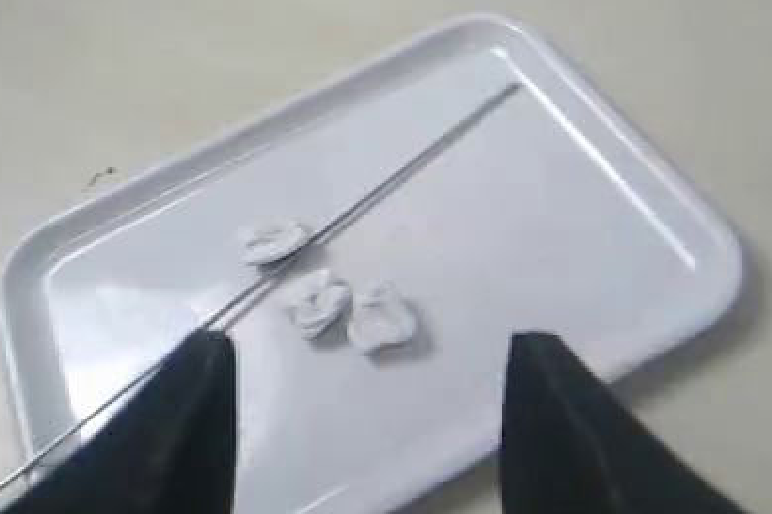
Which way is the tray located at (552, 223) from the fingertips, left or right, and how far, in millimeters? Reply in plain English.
The horizontal offset in the image from the tool tip to the tray located at (552, 223) is 72 millimeters right.
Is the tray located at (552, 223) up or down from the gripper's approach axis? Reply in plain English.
For pointing at the tray located at (552, 223), the required vertical shift in the end effector's frame is down.
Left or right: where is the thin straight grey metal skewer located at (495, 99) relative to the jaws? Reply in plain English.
From the hand's current position, the thin straight grey metal skewer located at (495, 99) is to the right.
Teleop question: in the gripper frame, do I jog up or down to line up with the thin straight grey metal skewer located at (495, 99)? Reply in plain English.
In the gripper's frame, the vertical direction toward the thin straight grey metal skewer located at (495, 99) is down.
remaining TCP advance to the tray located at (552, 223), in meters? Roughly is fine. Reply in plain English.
Ignoring sideways offset, the tray located at (552, 223) is ahead of the fingertips along the gripper's axis by 0.24 meters.
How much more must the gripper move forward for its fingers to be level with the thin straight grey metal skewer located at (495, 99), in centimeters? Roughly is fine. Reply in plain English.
Moving straight along its axis, the tool tip reaches the level of the thin straight grey metal skewer located at (495, 99) after 31 centimeters.
